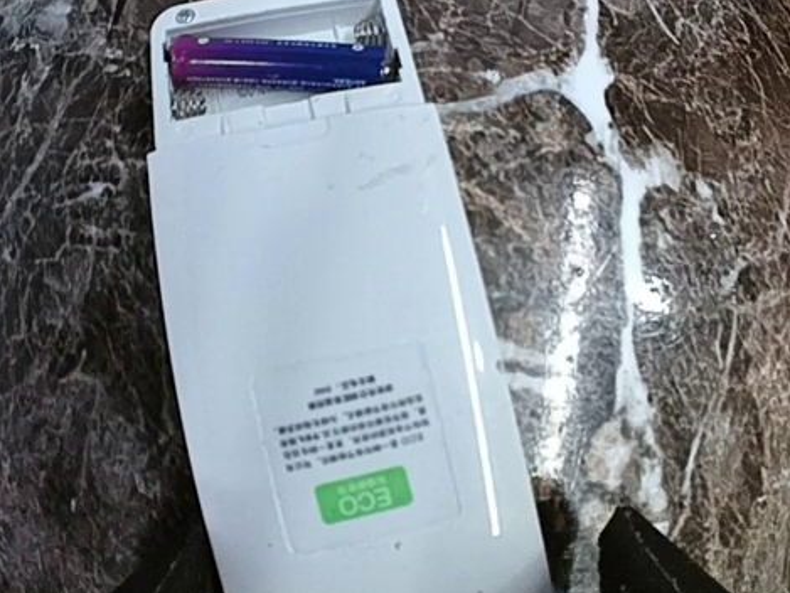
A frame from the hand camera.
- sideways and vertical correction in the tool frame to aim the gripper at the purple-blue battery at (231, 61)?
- 4 centimeters left, then 8 centimeters up.
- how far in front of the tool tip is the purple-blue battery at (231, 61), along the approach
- 5 centimeters forward.
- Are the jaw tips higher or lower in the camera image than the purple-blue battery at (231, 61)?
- Lower.
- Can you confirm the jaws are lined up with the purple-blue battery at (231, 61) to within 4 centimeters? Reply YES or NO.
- NO
